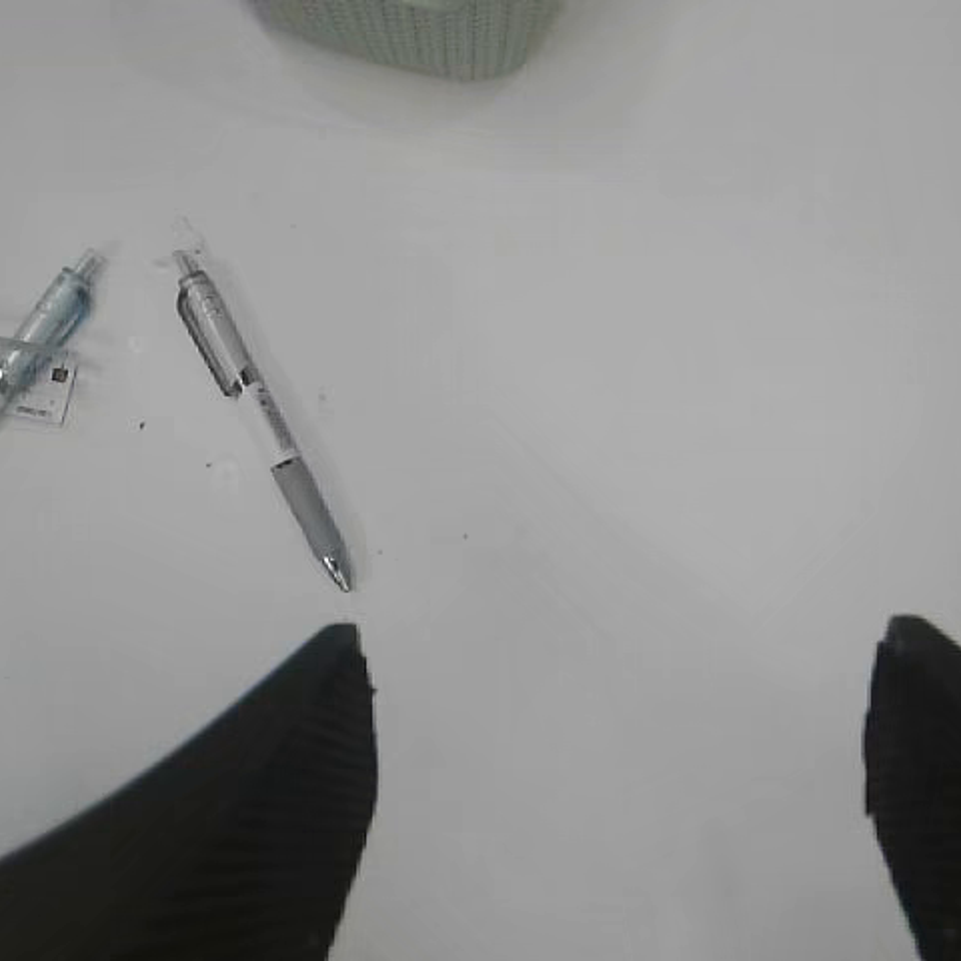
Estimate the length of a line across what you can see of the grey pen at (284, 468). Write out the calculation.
Physical size: about 15.1 cm
Endpoints: (174, 255), (347, 589)
Apparent size = sqrt((347 - 174)^2 + (589 - 255)^2) = 376 px
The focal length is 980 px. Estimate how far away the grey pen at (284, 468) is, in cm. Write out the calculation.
Distance from the camera = focal length * physical size / apparent size = 980 * 15.1 / 376 = 39.4 cm
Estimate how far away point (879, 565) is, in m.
0.418
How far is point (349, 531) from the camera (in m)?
0.392
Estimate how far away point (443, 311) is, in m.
0.408
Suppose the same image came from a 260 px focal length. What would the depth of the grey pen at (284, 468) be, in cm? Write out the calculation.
Distance from the camera = focal length * physical size / apparent size = 260 * 15.1 / 376 = 10.4 cm
